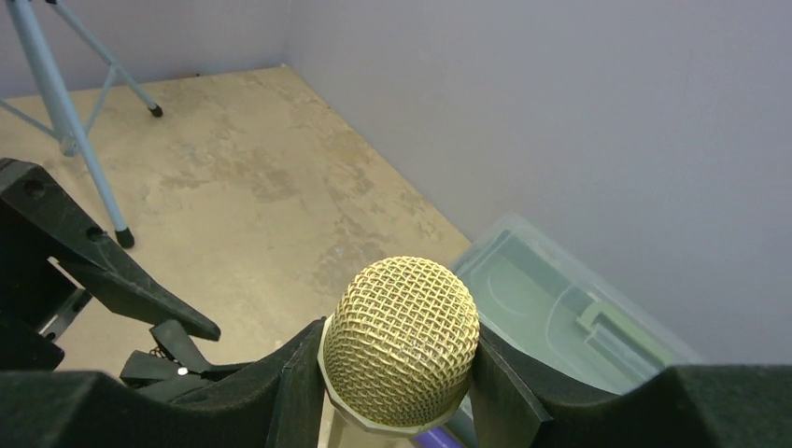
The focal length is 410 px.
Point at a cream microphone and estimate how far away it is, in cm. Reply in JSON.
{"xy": [402, 336], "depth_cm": 10.3}
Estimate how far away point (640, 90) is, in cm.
51.4
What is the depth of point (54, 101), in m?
0.465
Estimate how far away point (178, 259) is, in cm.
57.7
